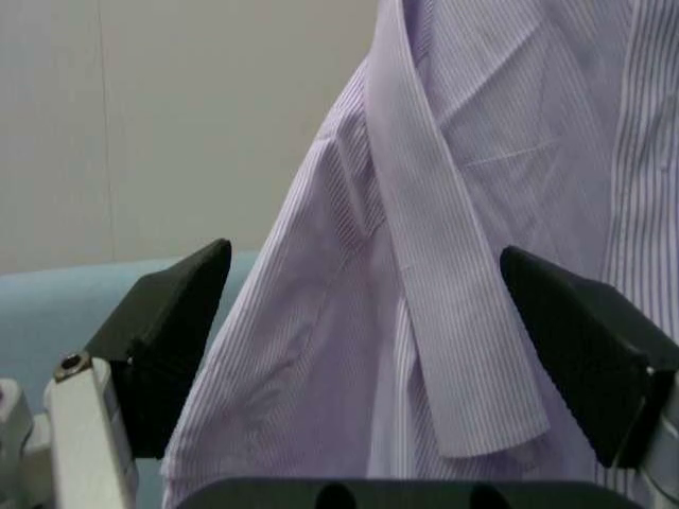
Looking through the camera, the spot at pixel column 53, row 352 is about 47 cm away.
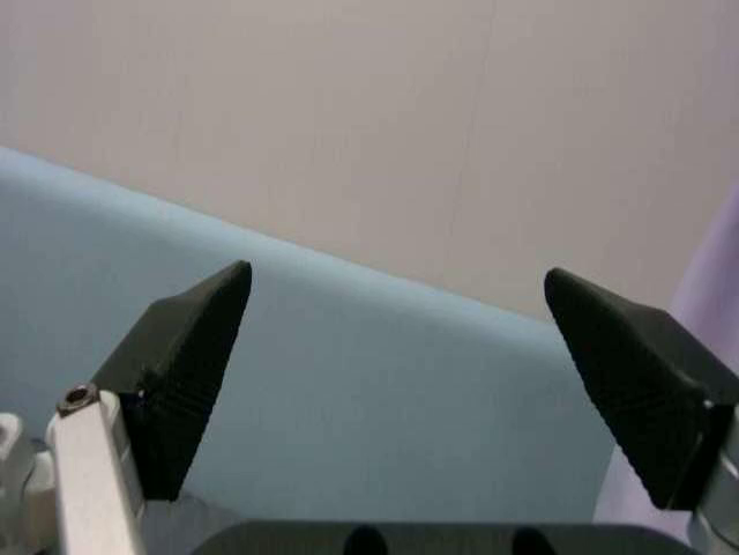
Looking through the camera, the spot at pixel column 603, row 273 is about 70 cm away.
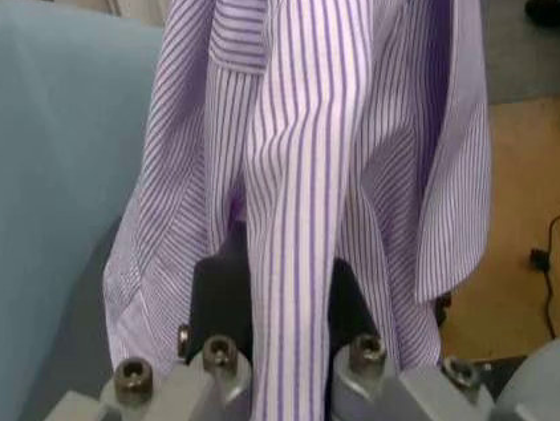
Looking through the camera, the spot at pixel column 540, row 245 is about 110 cm away.
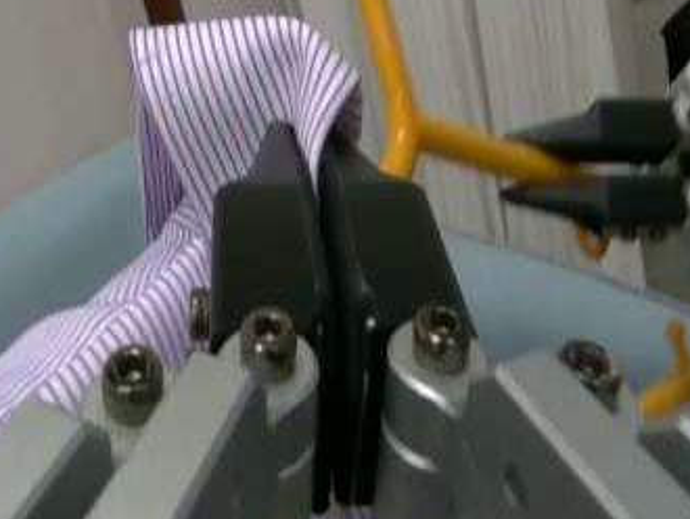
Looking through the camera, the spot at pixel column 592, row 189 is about 27 cm away.
